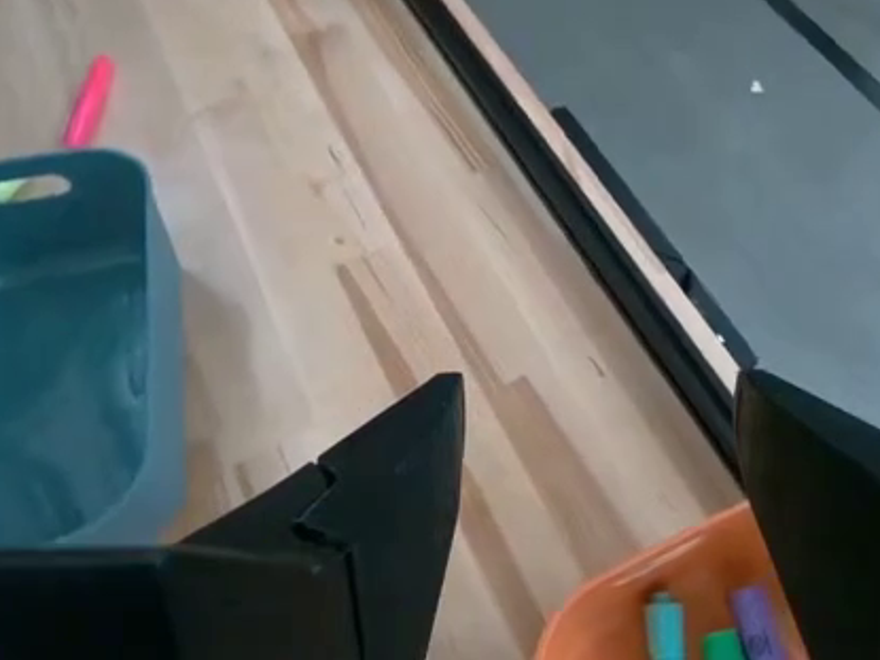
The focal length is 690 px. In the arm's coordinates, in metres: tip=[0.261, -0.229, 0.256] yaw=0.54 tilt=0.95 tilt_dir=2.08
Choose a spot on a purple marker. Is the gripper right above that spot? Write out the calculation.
Purple marker: at (749, 601)
Going straight down, the gripper lands at: (537, 628)
Gap right in the image: about 0.099 m
Gap up in the image: about 0.010 m
Image right, in the arm's axes = (cos(yaw), sin(yaw)) = (cos(0.54), sin(0.54)) = (0.858, 0.514)
Image up, in the arm's axes = (-sin(yaw), cos(yaw)) = (-0.514, 0.858)
Move = gap right * image right + gap up * image up = 0.099 * (0.858, 0.514) + 0.010 * (-0.514, 0.858) = (0.080, 0.059) m
New position = tip + move = (0.261, -0.229) + (0.080, 0.059) = (0.341, -0.170) m
Distance to move = sqrt(0.080^2 + 0.059^2) = 0.099 m
Lined up (within 0.02 m)? 0.099 >= 0.02, so no
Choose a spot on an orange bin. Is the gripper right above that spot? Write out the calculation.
Orange bin: at (711, 559)
Going straight down, the gripper lands at: (537, 628)
Gap right in the image: about 0.078 m
Gap up in the image: about 0.025 m
Image right, in the arm's axes = (cos(yaw), sin(yaw)) = (cos(0.54), sin(0.54)) = (0.858, 0.514)
Image up, in the arm's axes = (-sin(yaw), cos(yaw)) = (-0.514, 0.858)
Move = gap right * image right + gap up * image up = 0.078 * (0.858, 0.514) + 0.025 * (-0.514, 0.858) = (0.054, 0.062) m
New position = tip + move = (0.261, -0.229) + (0.054, 0.062) = (0.315, -0.167) m
Distance to move = sqrt(0.054^2 + 0.062^2) = 0.082 m
Lined up (within 0.02 m)? 0.082 >= 0.02, so no
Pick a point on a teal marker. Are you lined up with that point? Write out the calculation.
Teal marker: at (664, 616)
Going straight down, the gripper lands at: (537, 628)
Gap right in the image: about 0.056 m
Gap up in the image: about 0.002 m
Image right, in the arm's axes = (cos(yaw), sin(yaw)) = (cos(0.54), sin(0.54)) = (0.858, 0.514)
Image up, in the arm's axes = (-sin(yaw), cos(yaw)) = (-0.514, 0.858)
Move = gap right * image right + gap up * image up = 0.056 * (0.858, 0.514) + 0.002 * (-0.514, 0.858) = (0.047, 0.030) m
New position = tip + move = (0.261, -0.229) + (0.047, 0.030) = (0.308, -0.199) m
Distance to move = sqrt(0.047^2 + 0.030^2) = 0.056 m
Lined up (within 0.02 m)? 0.056 >= 0.02, so no
